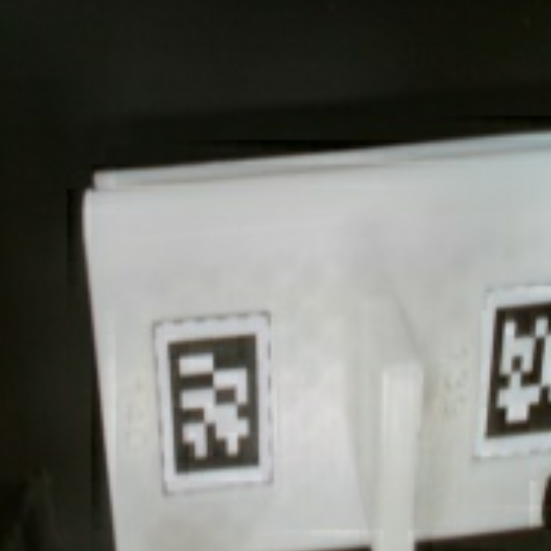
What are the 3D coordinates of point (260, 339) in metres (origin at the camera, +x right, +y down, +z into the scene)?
(-0.003, 0.008, 0.108)

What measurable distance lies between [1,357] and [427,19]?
0.362ft

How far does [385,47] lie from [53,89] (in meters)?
0.074

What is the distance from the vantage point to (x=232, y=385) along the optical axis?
11.0 cm

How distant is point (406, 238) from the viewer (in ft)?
0.346

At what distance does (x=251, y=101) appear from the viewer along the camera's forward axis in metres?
0.108

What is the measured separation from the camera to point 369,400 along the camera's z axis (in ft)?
0.341

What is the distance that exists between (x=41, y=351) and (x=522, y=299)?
11.4 cm

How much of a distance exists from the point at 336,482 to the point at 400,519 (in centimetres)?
2.0

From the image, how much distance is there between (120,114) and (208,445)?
0.047 m

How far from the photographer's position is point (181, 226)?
10.2 centimetres

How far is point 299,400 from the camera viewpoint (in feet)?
0.365

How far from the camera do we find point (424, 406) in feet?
0.373

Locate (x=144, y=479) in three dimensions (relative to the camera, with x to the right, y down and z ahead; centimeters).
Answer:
(-3.1, 2.7, 11.3)

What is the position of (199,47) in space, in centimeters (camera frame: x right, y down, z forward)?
(-1.7, -2.8, 10.5)

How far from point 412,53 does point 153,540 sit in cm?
8.8

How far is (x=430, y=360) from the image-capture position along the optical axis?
0.111 metres

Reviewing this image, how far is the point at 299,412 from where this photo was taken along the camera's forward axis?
0.112 meters
